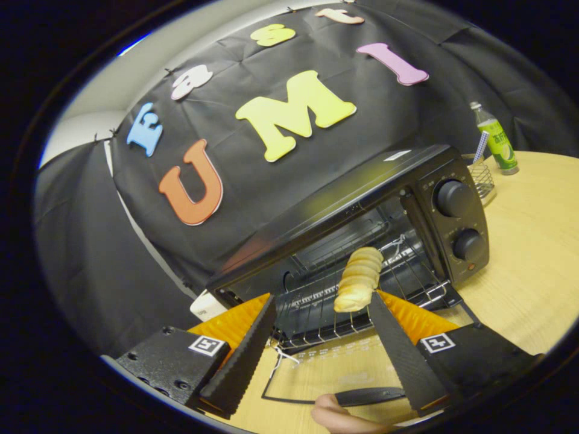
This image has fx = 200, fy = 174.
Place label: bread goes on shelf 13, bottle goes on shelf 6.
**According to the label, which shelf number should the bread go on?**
The bread should go on shelf 13.

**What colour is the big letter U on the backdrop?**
Orange-red

**Who's farther from the camera here, the pale ridged bread roll at (x=359, y=279) or the surface at (x=277, y=235)?**
surface at (x=277, y=235)

**What's the distance from my viewpoint to the surface at (x=353, y=106)? (in inches) Just the number.**
20.4

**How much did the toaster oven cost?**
The photo can't tell us what the toaster oven cost.

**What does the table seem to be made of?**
Pale wood

